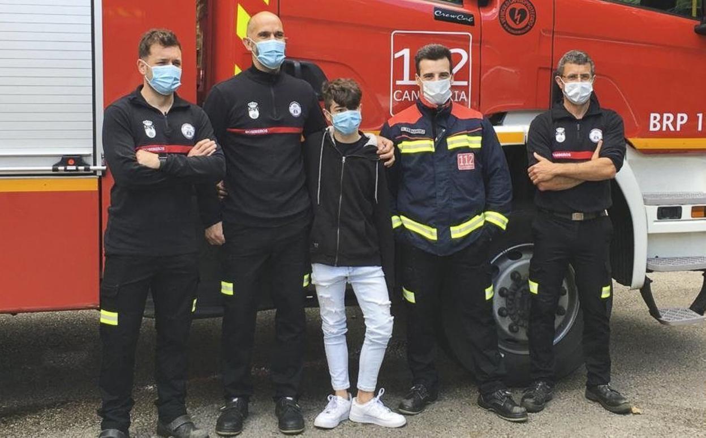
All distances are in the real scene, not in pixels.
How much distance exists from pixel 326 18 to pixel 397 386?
6.75ft

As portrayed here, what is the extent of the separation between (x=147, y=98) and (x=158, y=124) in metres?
0.13

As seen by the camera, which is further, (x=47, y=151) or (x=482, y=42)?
(x=482, y=42)

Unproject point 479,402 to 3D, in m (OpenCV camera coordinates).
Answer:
(0.66, 0.95, 3.93)

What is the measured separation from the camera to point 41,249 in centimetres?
338

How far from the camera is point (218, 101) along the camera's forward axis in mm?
3414

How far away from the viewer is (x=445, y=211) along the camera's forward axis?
366 cm

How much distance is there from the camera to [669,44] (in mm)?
4312

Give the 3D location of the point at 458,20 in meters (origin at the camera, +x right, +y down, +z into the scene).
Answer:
(0.55, -1.03, 3.92)

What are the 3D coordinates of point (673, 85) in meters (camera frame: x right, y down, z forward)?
(1.84, -0.77, 4.35)

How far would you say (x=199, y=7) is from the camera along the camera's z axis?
3729mm

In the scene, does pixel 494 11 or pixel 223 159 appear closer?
pixel 223 159

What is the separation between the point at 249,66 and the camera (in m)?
3.61

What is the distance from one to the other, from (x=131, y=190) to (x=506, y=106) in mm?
1999

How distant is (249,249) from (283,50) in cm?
92

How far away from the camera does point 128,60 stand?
340 centimetres

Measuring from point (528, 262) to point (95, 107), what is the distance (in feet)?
7.76

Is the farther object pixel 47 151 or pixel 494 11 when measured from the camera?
pixel 494 11

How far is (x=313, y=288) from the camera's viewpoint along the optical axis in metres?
3.86

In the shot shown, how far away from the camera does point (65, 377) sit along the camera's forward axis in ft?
14.7

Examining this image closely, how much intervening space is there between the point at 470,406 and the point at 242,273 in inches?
55.6
